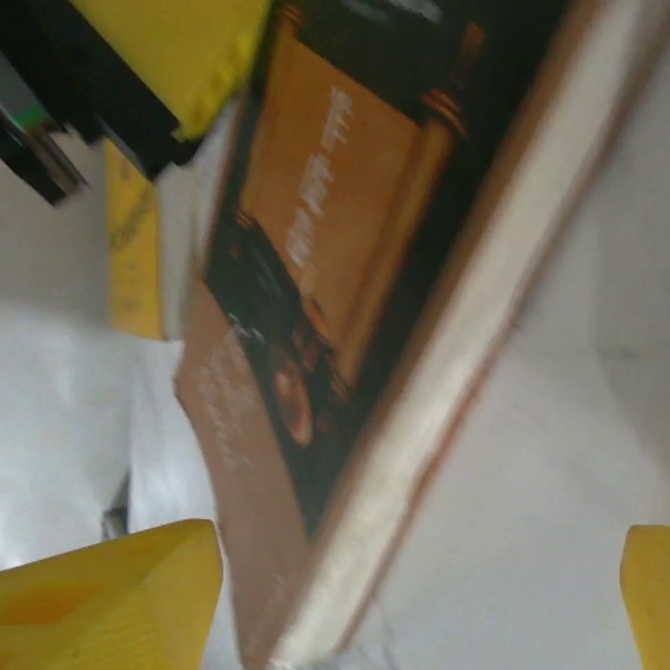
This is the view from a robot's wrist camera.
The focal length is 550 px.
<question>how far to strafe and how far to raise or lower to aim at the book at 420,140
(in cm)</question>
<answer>0.1 centimetres to the left, then 6.2 centimetres up</answer>
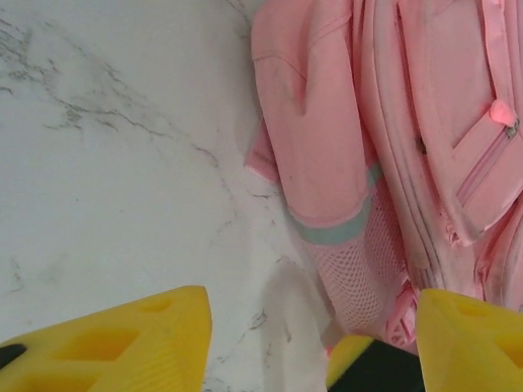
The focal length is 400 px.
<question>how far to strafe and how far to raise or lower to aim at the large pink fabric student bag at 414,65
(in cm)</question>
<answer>4.8 centimetres to the right, then 2.8 centimetres up</answer>
